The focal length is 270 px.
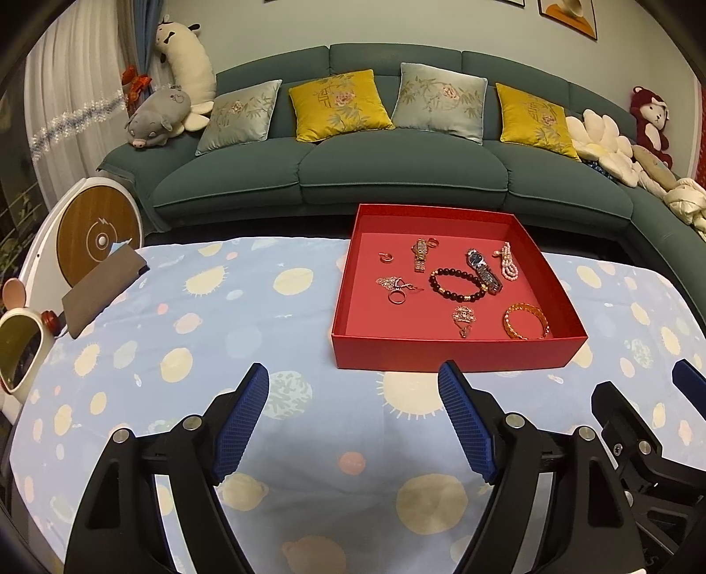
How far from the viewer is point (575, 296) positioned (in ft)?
0.941

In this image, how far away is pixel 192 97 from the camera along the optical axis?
3.534ft

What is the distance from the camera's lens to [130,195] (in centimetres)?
82.7

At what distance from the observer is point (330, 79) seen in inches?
38.67

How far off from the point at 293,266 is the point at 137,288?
0.920 feet

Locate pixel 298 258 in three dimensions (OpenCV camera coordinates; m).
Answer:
(-0.078, -0.054, 0.372)

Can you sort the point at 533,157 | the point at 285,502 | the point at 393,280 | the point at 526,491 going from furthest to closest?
the point at 533,157 > the point at 393,280 > the point at 285,502 > the point at 526,491

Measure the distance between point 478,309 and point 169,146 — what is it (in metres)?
1.421

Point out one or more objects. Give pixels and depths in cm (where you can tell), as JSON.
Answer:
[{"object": "teal sofa", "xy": [397, 168], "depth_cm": 77.8}, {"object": "small mirror", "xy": [17, 348]}, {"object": "dark bead bracelet", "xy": [456, 285]}, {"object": "shallow red tray", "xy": [446, 350], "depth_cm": 20.7}, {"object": "gold bangle", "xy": [526, 321]}, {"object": "brown pouch", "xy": [102, 289]}]

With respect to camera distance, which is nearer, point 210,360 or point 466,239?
point 210,360

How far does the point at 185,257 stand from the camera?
0.395m

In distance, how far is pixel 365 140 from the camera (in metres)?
0.894

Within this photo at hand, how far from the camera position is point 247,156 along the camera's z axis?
0.896m

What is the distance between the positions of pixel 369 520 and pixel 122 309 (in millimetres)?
436

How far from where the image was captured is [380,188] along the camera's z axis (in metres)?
0.802

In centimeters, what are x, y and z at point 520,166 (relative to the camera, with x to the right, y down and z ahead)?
(57.9, -45.5, 75.2)

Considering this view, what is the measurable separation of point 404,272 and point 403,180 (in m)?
0.559

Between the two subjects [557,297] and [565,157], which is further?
[565,157]
